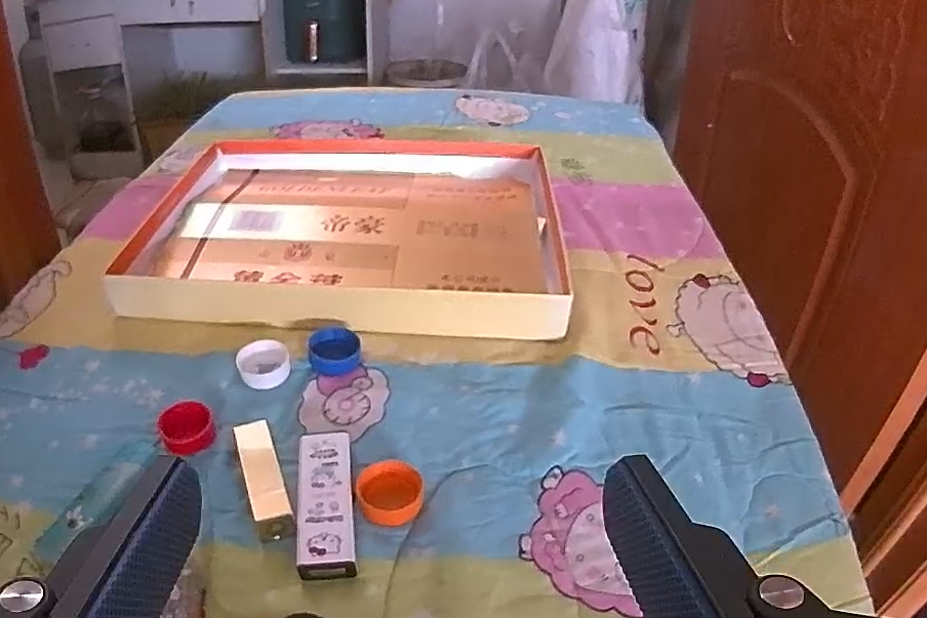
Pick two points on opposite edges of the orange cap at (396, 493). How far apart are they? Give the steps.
Real size ≈ 3.2 cm
Edge pixels: (354, 493), (424, 493)
Apparent size = 424 − 354 = 70 px
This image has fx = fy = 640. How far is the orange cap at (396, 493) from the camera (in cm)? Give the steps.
Distance from the camera = focal length × real size ÷ apparent size = 640 × 3.2 ÷ 70 = 29.3 cm
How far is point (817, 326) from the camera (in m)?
0.681
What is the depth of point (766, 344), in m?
0.369
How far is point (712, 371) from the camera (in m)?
0.350
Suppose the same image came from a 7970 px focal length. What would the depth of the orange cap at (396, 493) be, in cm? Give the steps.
Distance from the camera = focal length × real size ÷ apparent size = 7970 × 3.2 ÷ 70 = 364.3 cm
